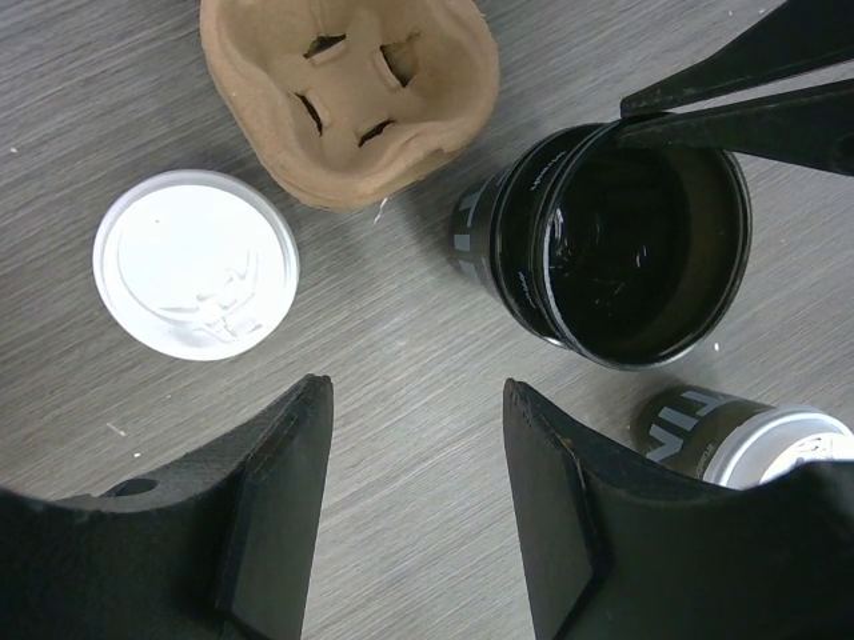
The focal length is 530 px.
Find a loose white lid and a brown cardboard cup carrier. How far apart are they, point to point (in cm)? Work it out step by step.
Loose white lid: pixel (195, 263), depth: about 24.3 cm
Brown cardboard cup carrier: pixel (350, 95), depth: about 24.2 cm
Gap in the image plane: about 10.6 cm
Depth gap = 24.3 - 24.2 = 0.1 cm
Distance = sqrt(gap in the image plane^2 + depth gap^2) = sqrt(10.6^2 + 0.1^2) = 10.6 cm
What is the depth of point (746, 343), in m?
0.354
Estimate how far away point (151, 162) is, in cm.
25.7
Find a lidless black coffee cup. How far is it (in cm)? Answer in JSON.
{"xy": [621, 247], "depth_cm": 23.4}
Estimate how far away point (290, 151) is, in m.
0.198
